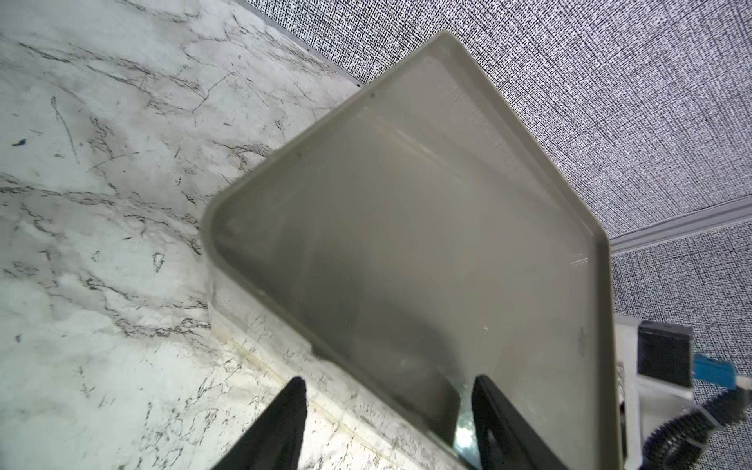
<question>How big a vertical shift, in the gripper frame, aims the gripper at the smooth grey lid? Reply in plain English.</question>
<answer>In the gripper frame, the smooth grey lid's up/down displacement from the approach line is 0.040 m up.</answer>
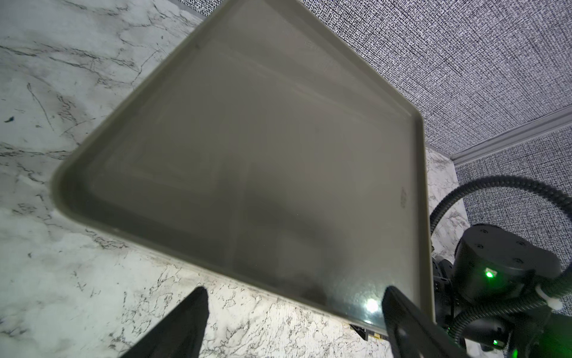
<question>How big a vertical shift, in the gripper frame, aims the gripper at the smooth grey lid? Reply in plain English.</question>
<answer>In the gripper frame, the smooth grey lid's up/down displacement from the approach line is 0.043 m up.</answer>
